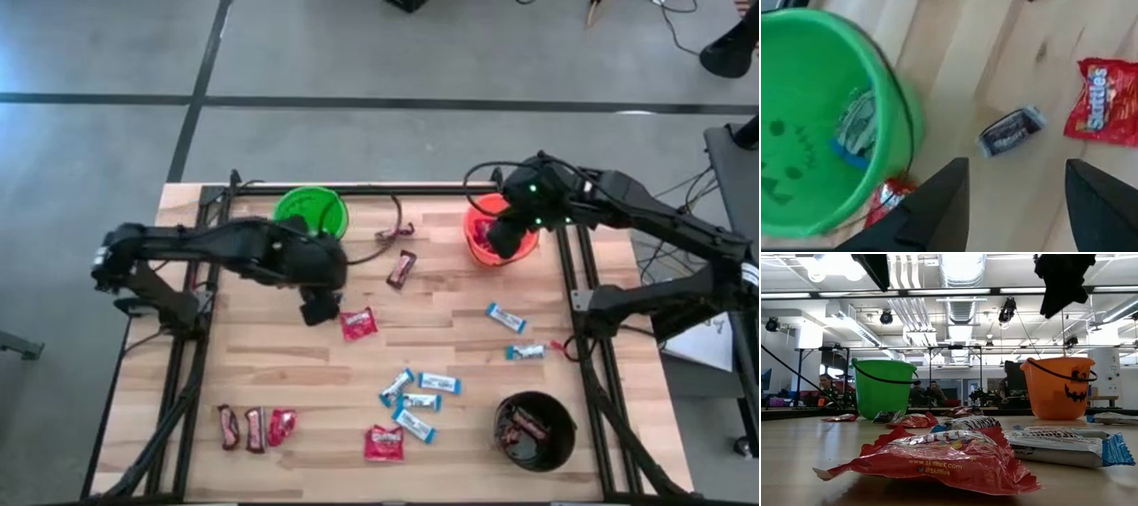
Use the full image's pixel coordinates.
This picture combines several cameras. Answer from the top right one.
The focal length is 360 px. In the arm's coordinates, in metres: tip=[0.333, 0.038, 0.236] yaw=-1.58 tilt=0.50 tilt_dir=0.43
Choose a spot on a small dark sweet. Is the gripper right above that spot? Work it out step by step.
Small dark sweet: pixel (1010, 130)
Where the gripper would land: (1055, 155)
Gap right in the image ≈ -0.040 m
Gap up in the image ≈ 0.024 m
Image right, in the arm's axes = (cos(yaw), sin(yaw)) = (cos(-1.58), sin(-1.58)) = (-0.009, -1.000)
Image up, in the arm's axes = (-sin(yaw), cos(yaw)) = (1.000, -0.009)
Move = gap right * image right + gap up * image up = -0.040 * (-0.009, -1.000) + 0.024 * (1.000, -0.009) = (0.024, 0.040) m
New position = tip + move = (0.333, 0.038) + (0.024, 0.040) = (0.357, 0.078) m
Length of the move = sqrt(0.024^2 + 0.040^2) = 0.047 m
Lined up (within 0.02 m)? 0.047 >= 0.02, so no
